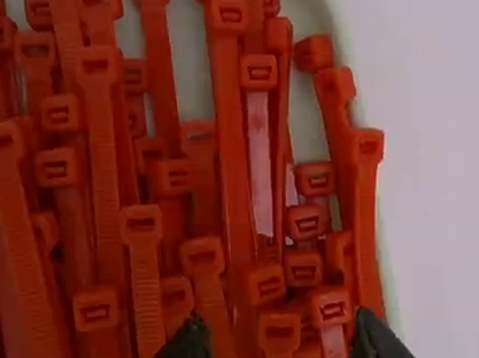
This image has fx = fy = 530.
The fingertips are 4.1 cm off the work surface.
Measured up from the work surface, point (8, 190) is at 1.9 cm.
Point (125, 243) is 1.7 cm above the work surface.
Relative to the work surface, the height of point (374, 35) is 0.0 cm.
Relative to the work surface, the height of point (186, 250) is 1.5 cm.
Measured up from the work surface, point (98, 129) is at 1.7 cm.
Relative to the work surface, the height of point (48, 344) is 1.8 cm.
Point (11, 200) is 1.9 cm above the work surface.
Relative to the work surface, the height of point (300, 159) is 0.0 cm.
